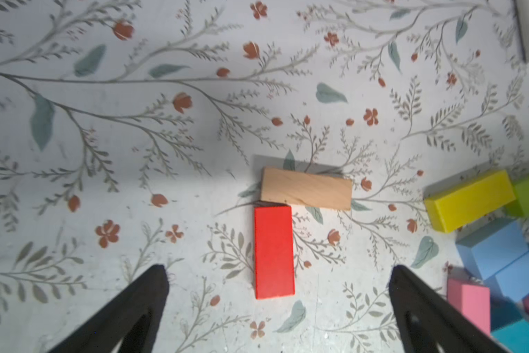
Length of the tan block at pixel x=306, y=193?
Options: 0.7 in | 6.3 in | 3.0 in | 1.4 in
3.0 in
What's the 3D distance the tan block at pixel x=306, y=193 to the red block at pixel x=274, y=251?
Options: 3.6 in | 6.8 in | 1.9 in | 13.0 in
1.9 in
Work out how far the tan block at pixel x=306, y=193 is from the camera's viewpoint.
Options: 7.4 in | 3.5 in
7.4 in
